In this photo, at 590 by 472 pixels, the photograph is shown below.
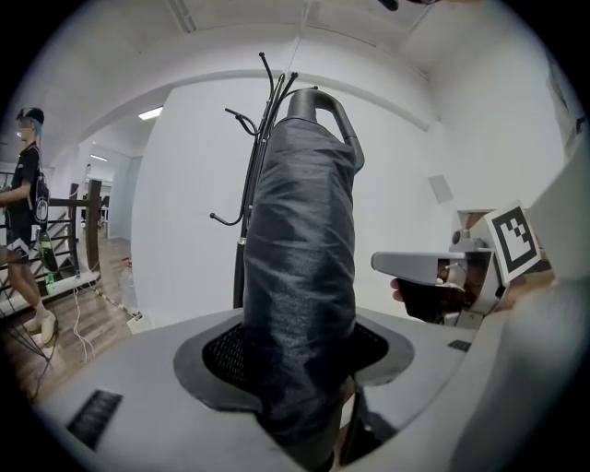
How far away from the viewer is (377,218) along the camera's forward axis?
0.84 meters

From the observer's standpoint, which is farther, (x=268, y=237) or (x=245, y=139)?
(x=245, y=139)

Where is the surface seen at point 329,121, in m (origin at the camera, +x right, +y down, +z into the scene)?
(0.231, -0.779, 0.769)

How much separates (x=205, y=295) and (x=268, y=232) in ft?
3.37

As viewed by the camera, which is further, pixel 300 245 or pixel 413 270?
pixel 413 270

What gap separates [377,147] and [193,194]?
1.28 meters

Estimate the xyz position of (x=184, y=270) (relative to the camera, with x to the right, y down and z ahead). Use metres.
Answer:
(-0.745, 0.233, 0.781)

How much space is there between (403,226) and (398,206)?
0.493ft

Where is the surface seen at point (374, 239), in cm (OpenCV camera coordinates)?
(52.3, 2.0, 84.4)

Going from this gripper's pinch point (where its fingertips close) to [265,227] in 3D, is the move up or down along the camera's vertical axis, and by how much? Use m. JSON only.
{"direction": "up", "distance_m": 0.058}

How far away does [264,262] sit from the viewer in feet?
0.22

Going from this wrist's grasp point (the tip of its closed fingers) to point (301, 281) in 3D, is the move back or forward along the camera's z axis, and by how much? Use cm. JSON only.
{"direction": "back", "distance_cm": 5.0}

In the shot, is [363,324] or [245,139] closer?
[363,324]

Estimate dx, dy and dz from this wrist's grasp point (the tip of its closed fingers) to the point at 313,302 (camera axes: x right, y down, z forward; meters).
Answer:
(0.000, -0.023, -0.051)

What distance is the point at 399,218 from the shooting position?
2.784 ft

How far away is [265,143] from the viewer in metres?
0.45

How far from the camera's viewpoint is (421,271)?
0.11 metres

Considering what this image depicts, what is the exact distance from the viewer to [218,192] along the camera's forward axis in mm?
762

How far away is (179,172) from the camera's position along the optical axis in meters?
0.73

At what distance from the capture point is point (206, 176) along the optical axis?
0.75 m

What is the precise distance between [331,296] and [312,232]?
0.03 m

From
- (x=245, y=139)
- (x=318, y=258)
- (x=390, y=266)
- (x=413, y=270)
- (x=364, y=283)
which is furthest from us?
(x=364, y=283)

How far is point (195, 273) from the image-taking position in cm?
78.8

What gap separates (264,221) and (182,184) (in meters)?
1.04

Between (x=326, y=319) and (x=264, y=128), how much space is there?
1.943 ft

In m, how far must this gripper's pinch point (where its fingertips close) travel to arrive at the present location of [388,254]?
0.11

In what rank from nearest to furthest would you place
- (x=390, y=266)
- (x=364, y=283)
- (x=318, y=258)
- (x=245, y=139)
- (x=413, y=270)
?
(x=318, y=258) → (x=413, y=270) → (x=390, y=266) → (x=245, y=139) → (x=364, y=283)
